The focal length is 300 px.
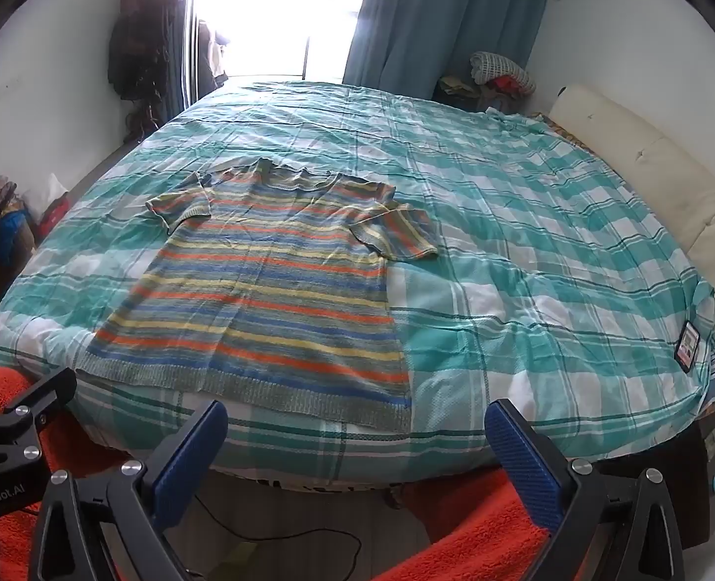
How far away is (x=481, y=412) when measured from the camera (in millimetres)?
300

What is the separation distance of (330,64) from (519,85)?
1675 mm

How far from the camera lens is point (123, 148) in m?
1.629

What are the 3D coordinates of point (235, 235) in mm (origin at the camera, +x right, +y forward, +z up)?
(-184, 433, 85)

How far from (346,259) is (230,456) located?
295 millimetres

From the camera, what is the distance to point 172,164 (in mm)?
579

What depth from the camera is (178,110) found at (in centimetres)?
189.8

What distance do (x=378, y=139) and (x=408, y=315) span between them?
2.197 ft

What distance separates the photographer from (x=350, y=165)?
668mm

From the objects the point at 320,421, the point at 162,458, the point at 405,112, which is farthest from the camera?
the point at 405,112

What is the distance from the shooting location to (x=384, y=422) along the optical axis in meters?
0.284

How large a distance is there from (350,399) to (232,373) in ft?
0.400

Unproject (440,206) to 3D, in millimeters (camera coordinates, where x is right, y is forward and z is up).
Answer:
(173, 606, 177)

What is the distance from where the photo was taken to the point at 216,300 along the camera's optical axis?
33.7 centimetres

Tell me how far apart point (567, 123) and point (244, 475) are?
190.4cm

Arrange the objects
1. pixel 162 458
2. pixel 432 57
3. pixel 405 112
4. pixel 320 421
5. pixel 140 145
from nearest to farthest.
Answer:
pixel 162 458 → pixel 320 421 → pixel 140 145 → pixel 405 112 → pixel 432 57

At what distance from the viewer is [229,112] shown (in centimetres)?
86.7

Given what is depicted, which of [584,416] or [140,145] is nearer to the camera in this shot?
[584,416]

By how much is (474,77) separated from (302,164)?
6.662ft

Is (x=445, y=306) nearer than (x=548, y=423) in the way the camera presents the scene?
No

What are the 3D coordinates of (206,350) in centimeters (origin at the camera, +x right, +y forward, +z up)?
(-15.8, 28.7, -6.0)

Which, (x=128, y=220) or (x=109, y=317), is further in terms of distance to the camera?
(x=128, y=220)

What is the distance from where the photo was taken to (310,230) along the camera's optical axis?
472 mm
